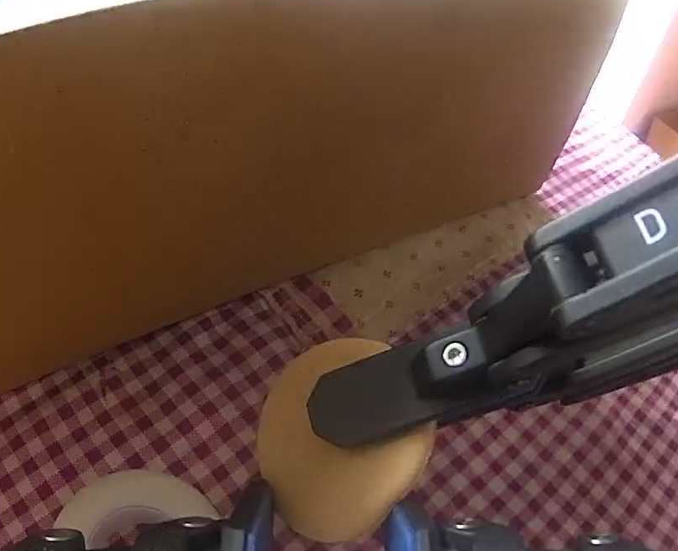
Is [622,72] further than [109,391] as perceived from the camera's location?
Yes

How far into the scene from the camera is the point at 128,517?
14.5 centimetres

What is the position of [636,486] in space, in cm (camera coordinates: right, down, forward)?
(10.1, 6.8, 18.5)

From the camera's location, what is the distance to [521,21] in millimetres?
180

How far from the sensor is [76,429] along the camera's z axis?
0.553 feet

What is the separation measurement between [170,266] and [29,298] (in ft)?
0.140

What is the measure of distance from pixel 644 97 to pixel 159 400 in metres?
1.027

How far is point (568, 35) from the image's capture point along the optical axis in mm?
199

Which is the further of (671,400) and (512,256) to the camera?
(512,256)

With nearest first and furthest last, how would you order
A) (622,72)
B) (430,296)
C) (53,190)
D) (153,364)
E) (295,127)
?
(53,190)
(295,127)
(153,364)
(430,296)
(622,72)

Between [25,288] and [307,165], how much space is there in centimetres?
8.4

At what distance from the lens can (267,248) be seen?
19.7cm

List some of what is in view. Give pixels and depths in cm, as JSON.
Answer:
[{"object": "cardboard box", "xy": [123, 180], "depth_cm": 14.2}]

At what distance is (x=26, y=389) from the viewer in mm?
174

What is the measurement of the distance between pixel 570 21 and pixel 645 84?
2.896 ft

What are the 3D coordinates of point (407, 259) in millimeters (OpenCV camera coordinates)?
(26, -6, 237)

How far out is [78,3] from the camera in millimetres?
104

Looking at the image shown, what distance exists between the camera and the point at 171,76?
0.420 feet
